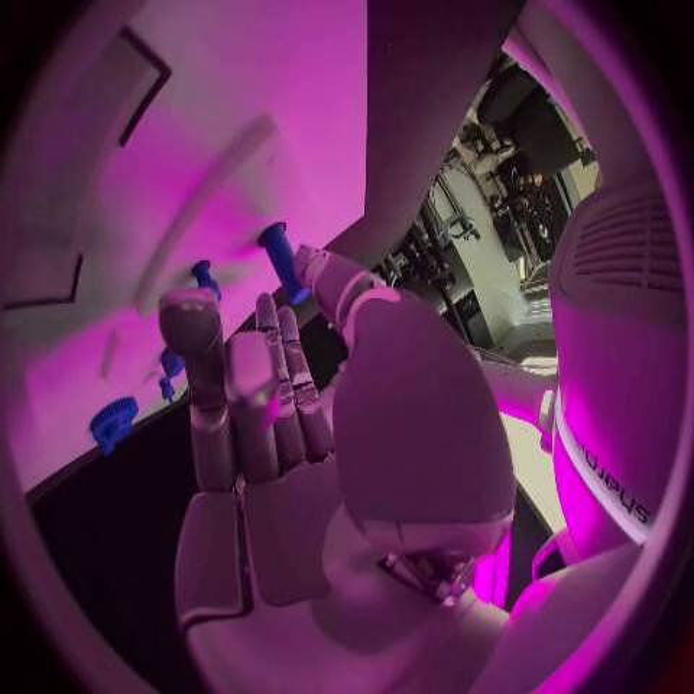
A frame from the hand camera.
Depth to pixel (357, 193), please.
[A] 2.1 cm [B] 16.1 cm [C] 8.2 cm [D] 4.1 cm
B

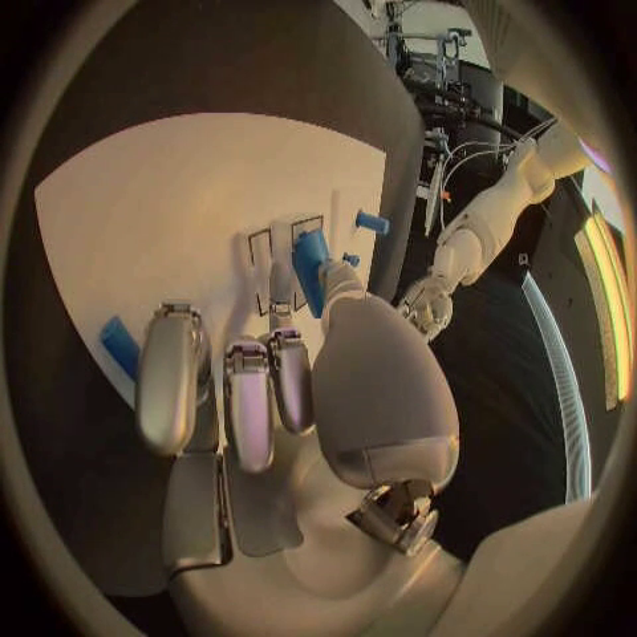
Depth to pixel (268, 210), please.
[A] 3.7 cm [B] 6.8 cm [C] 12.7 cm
C

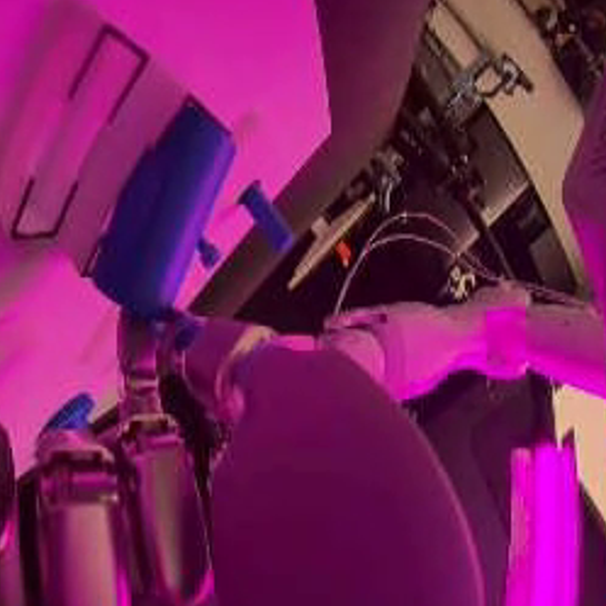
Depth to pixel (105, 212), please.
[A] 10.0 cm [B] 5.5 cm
A

